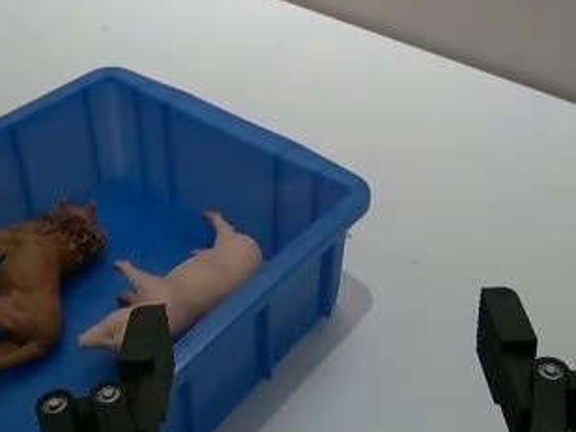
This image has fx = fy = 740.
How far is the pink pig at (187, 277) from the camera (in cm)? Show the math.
Physical size ≈ 8.9 cm
Edges: (79, 337), (253, 241)
Size in the image = √((253 - 79)² + (337 - 241)²) = 199 px
Distance from the camera = focal length · physical size / size in the image = 740 · 8.9 / 199 = 33.1 cm
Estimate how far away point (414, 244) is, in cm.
41.1
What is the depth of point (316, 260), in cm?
32.9
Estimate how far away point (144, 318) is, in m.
0.166
